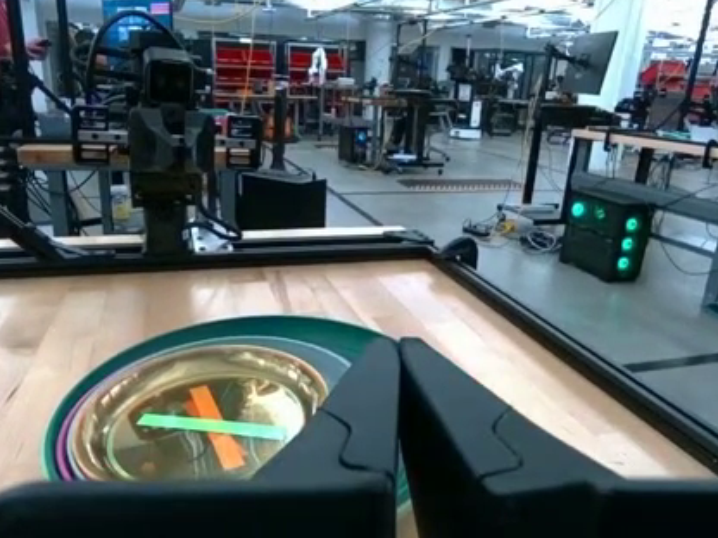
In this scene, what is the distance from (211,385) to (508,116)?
214.51 inches

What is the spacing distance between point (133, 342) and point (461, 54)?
5209mm

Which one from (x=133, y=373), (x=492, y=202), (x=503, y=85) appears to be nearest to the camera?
(x=133, y=373)

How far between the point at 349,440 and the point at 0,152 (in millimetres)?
2383

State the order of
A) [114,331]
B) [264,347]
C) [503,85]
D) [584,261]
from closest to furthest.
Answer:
[264,347] → [114,331] → [584,261] → [503,85]

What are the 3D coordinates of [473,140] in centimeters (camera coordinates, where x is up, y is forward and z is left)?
(124.7, 553.8, -110.9)

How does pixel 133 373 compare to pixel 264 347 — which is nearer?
pixel 133 373

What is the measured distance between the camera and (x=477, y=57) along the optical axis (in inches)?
204.47

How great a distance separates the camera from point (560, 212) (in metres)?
3.944

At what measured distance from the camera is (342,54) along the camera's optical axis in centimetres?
503.8

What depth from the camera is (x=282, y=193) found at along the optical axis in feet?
8.717

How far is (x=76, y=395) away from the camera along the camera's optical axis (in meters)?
0.331

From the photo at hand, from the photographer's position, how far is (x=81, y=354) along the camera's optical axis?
492 millimetres

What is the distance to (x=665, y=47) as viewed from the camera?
4292 mm

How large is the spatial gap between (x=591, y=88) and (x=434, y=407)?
388.7cm

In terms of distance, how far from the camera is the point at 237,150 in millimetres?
606

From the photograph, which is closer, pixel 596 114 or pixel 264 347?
pixel 264 347

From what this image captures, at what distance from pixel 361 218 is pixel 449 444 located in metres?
3.749

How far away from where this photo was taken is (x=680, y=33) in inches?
166.74

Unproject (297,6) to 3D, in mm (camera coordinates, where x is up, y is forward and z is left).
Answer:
(2272, 4878, 532)

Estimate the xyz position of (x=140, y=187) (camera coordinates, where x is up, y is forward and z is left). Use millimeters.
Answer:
(101, 684, 269)

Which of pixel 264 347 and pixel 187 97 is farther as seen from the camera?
pixel 187 97

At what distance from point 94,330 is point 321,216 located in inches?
91.15
